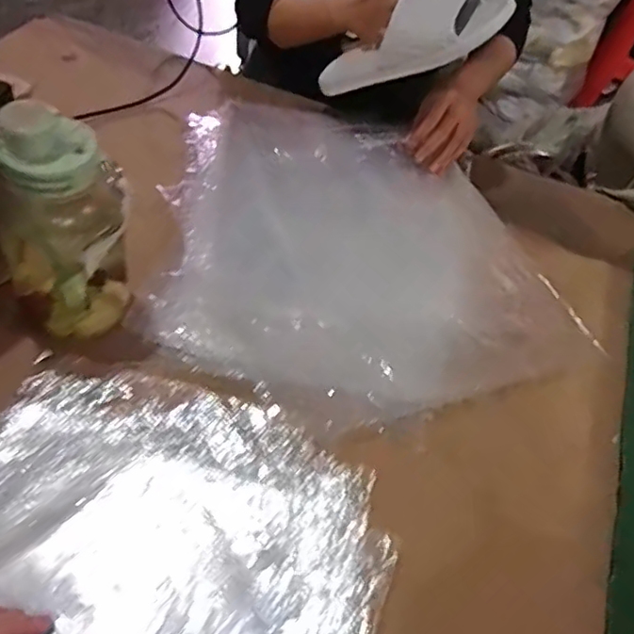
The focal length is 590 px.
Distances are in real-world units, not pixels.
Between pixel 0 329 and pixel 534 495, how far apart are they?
0.51 meters

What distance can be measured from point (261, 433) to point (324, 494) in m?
0.07

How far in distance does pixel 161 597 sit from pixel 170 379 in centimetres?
19.0

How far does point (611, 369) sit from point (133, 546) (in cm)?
52.1

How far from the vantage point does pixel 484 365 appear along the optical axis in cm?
63.2

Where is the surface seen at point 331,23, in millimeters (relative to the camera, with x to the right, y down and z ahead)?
(19, -429, 881)

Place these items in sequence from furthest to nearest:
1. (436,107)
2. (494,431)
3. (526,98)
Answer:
(526,98)
(436,107)
(494,431)

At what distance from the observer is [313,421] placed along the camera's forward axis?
0.54m

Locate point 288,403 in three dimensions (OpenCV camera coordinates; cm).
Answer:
(-2.6, 7.9, 53.6)

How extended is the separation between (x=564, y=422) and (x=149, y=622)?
16.92 inches

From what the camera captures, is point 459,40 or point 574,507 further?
point 459,40

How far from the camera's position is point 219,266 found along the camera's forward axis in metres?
0.62

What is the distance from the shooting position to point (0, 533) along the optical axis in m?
0.42

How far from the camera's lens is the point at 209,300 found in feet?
1.94

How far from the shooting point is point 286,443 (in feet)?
1.70

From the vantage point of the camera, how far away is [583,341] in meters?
0.69

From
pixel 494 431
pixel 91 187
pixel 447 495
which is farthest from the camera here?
pixel 494 431

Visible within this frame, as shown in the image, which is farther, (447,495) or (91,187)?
(447,495)

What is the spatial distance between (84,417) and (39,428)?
38 millimetres

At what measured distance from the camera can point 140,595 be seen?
0.43m

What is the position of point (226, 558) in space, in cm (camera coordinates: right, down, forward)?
(-7.1, 18.8, 45.5)

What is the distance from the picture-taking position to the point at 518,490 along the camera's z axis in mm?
553
